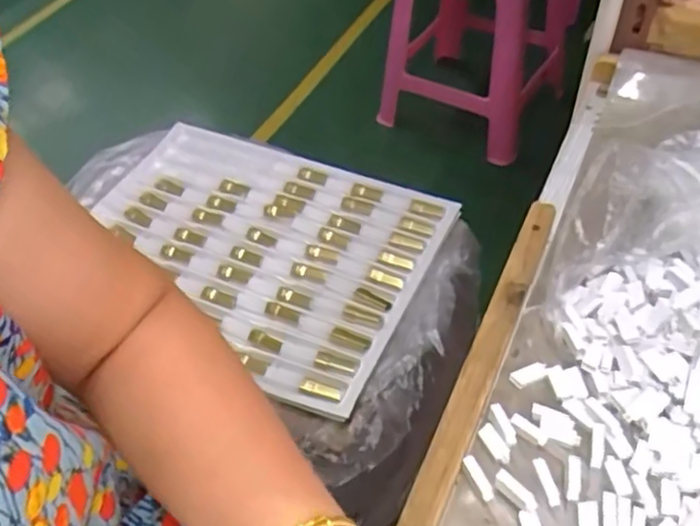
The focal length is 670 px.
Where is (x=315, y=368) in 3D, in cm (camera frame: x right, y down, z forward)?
(-3.3, 10.2, 65.3)

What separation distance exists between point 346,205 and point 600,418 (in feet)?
1.59

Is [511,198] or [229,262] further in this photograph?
[511,198]

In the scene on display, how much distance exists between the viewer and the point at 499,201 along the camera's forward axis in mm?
1587

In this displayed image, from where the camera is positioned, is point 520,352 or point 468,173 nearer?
point 520,352

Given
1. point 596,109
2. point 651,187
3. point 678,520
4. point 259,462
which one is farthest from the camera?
point 596,109

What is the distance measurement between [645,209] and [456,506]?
0.764 feet

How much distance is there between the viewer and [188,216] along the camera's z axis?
2.649ft

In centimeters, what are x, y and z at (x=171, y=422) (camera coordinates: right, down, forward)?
(-8.4, 7.5, 31.6)

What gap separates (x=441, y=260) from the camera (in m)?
0.75

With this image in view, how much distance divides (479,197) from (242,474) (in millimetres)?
1379

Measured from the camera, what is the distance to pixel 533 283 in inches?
18.67

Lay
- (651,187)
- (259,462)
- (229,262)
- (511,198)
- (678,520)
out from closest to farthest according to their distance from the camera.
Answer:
(259,462), (678,520), (651,187), (229,262), (511,198)

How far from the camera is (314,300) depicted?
27.95 inches

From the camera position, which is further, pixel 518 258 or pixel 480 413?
pixel 518 258

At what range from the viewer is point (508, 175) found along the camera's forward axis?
158.6 centimetres

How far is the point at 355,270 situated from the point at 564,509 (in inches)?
16.05

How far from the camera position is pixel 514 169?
1.59m

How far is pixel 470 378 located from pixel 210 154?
595mm

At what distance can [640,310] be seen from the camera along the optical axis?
43.4 cm

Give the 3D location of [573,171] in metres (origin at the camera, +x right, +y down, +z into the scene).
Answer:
(0.191, -0.078, 0.574)

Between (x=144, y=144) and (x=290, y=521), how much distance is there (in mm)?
761

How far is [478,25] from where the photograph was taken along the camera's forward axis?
6.393 ft
